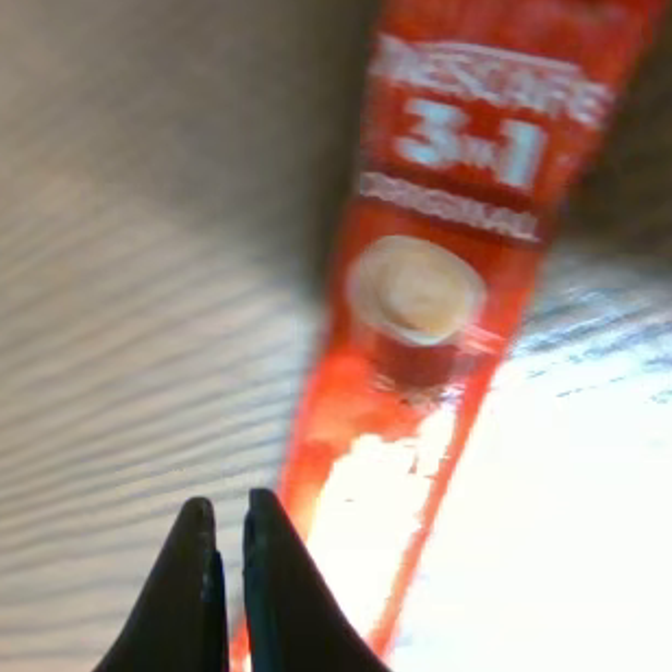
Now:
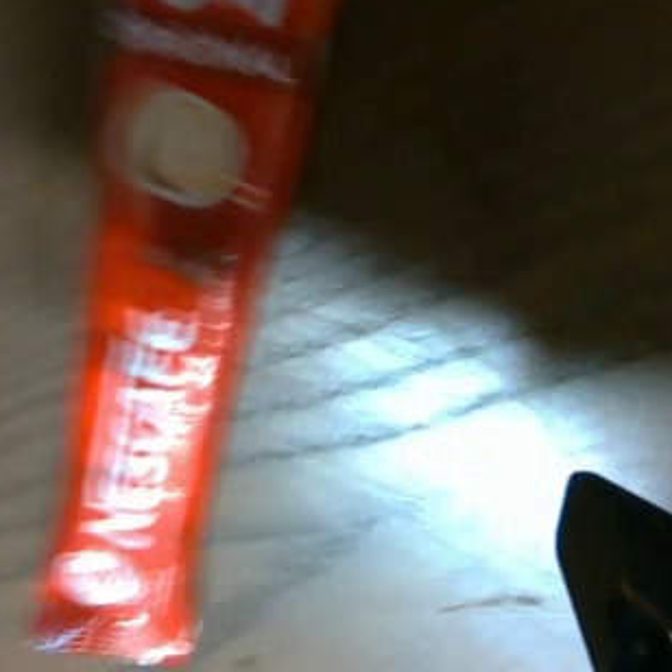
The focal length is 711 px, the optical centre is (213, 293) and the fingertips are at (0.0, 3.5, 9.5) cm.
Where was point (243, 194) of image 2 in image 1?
[472, 336]
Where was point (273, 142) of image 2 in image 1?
[506, 291]
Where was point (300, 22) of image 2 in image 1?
[546, 184]
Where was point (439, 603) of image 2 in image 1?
out of view
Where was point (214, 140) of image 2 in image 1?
[447, 286]
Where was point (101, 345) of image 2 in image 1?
[315, 457]
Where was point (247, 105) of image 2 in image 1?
[484, 256]
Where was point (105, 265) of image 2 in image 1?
[329, 385]
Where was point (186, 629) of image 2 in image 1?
out of view
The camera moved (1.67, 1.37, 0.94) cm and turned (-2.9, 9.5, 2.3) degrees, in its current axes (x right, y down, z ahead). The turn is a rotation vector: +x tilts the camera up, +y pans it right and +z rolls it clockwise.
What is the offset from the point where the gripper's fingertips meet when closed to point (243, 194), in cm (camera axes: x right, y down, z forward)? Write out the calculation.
Same point in image 1: (472, 336)
Lens distortion: small
Corrected for the turn = (472, 336) rotated by (2.9, -9.5, -2.3) degrees = (345, 291)
Disparity in x = 345 - 243 = 102 px
Pixels from centre = 345 - 213 = 132 px
Depth = (focal length * move right - pixels from centre * move ahead) / disparity = (711 * 1.67 - 132 * 0.94) / 102 = (1187.37 - 124.08) / 102 = 1063.29 / 102 = 10.4 cm
Right of the camera = (x - centre x) * depth / focal length = (243 - 213) * 10.4 / 711 = 0.4 cm
Down from the camera = (y - centre y) * depth / focal length = (194 - 293) * 10.4 / 711 = -1.4 cm
From the fingertips = (right, down, depth) - fingertips = (0.4, -1.4, 10.4) - (0.0, 3.5, 9.5) = (0.4, -4.9, 0.9) cm
Between the fingers? no
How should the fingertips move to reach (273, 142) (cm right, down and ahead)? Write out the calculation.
Same point in image 1: (506, 291)
Lens distortion: small
Corrected for the turn = (506, 291) rotated by (2.9, -9.5, -2.3) degrees = (375, 247)
Disparity in y = 247 - 142 = 105 px
Pixels from centre = 247 - 293 = -46 px
Depth = (focal length * move down - pixels from centre * move ahead) / disparity = (711 * 1.37 - (-46) * 0.94) / 105 = (974.07 - (-43.24)) / 105 = 1017.31 / 105 = 9.7 cm
Right of the camera = (x - centre x) * depth / focal length = (273 - 213) * 9.7 / 711 = 0.8 cm
Down from the camera = (y - centre y) * depth / focal length = (142 - 293) * 9.7 / 711 = -2.1 cm
From the fingertips = (right, down, depth) - fingertips = (0.8, -2.1, 9.7) - (0.0, 3.5, 9.5) = (0.8, -5.6, 0.2) cm
Between the fingers? no
